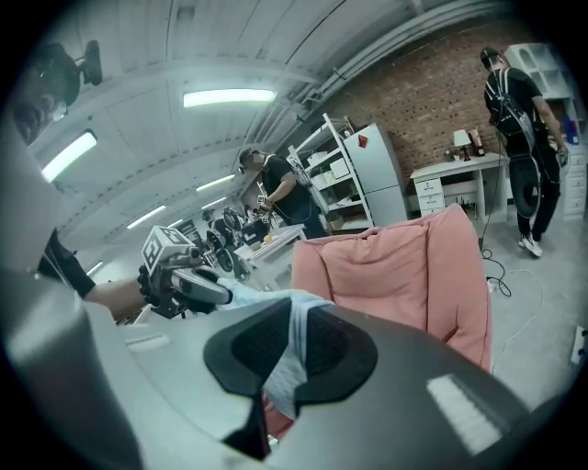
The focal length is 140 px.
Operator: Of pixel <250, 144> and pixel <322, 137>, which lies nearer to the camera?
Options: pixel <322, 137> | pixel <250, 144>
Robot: pixel <322, 137>
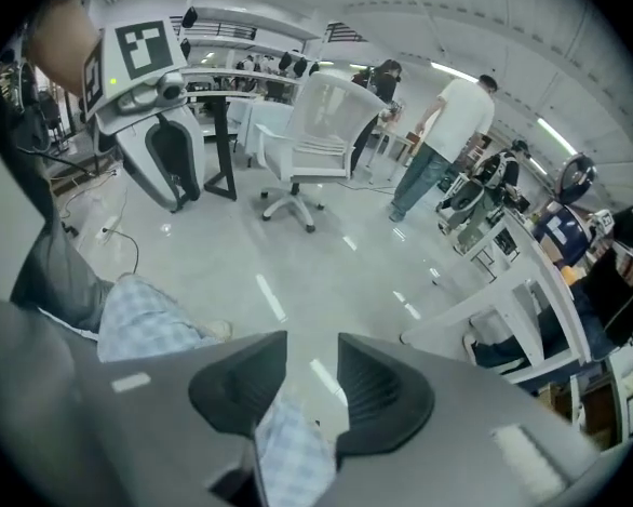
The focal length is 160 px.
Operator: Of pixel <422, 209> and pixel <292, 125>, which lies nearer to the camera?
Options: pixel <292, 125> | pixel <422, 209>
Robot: pixel <292, 125>
